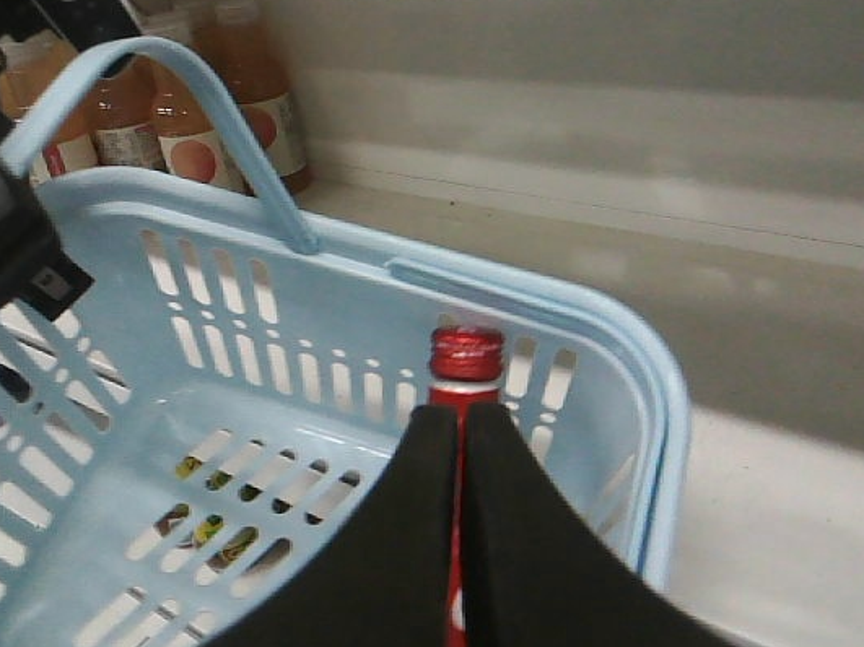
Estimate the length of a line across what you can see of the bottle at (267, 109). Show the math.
True size ≈ 19.6 cm
Edges: (224, 2), (300, 191)
Size in pixels = √((300 - 224)² + (191 - 2)²) = 204 px
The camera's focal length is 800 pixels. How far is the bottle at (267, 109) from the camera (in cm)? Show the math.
Distance from the camera = focal length × true size / size in pixels = 800 × 19.6 / 204 = 76.9 cm
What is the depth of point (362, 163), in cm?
84.9
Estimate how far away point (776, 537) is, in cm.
39.0
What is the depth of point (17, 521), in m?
0.389
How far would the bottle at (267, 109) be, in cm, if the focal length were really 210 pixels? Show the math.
Distance from the camera = focal length × true size / size in pixels = 210 × 19.6 / 204 = 20.2 cm
